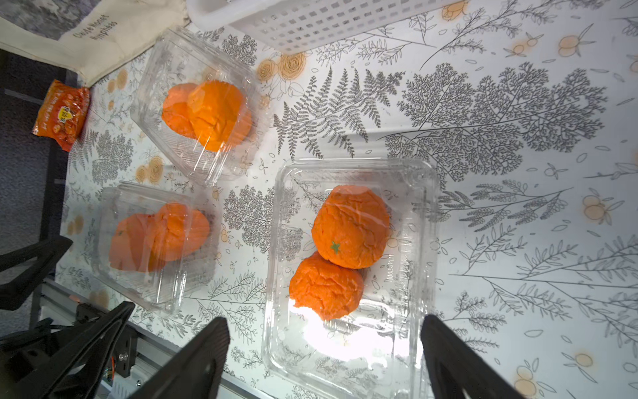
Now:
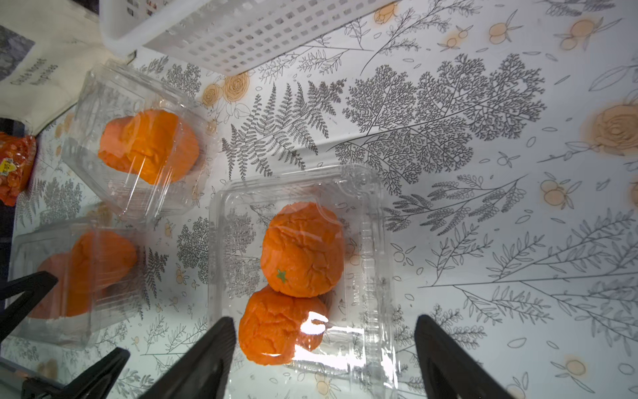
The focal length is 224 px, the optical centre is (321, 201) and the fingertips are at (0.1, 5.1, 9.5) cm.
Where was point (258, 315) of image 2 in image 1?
[311, 277]
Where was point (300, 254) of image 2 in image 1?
[355, 231]
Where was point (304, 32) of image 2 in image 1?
[371, 21]
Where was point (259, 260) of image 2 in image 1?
[303, 231]
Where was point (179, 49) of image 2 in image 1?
[254, 27]
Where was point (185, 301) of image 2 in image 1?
[228, 257]
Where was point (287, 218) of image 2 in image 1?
[344, 198]
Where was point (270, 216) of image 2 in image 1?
[315, 193]
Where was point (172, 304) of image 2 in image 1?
[216, 259]
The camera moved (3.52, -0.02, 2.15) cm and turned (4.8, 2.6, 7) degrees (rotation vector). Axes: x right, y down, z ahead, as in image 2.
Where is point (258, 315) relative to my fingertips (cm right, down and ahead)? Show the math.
Match in image 1: (311, 277)
Lens distortion: small
With the camera's turn undone = (311, 277) rotated by (-4.8, -2.6, -7) degrees = (311, 300)
Shift in x = 311 − 258 = 53 px
Pixels from centre = 311 − 321 = -10 px
Depth = (focal length × move right − pixels from centre × move ahead) ÷ shift = (224 × 3.52 − (-10) × 2.15) ÷ 53 = (788.48 − (-21.5)) ÷ 53 = 809.98 ÷ 53 = 15.3 cm
Right of the camera ≈ -4.3 cm
Down from the camera ≈ 7.3 cm
Offset = (right, down, depth) − fingertips = (-4.3, 7.3, 15.3) − (0.1, 5.1, 9.5) = (-4.4, 2.2, 5.8) cm
Between the fingers? no
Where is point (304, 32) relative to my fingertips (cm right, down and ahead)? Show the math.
Match in image 1: (371, 21)
Lens distortion: small
With the camera's turn undone = (371, 21) rotated by (-4.8, -2.6, -7) degrees = (338, 47)
Shift in x = 338 − 304 = 34 px
Pixels from centre = 338 − 321 = 17 px
Depth = (focal length × move right − pixels from centre × move ahead) ÷ shift = (224 × 3.52 − 17 × 2.15) ÷ 34 = (788.48 − 36.55) ÷ 34 = 751.93 ÷ 34 = 22.1 cm
Right of the camera ≈ -1.7 cm
Down from the camera ≈ -15.5 cm
Offset = (right, down, depth) − fingertips = (-1.7, -15.5, 22.1) − (0.1, 5.1, 9.5) = (-1.8, -20.6, 12.6) cm
Between the fingers? no
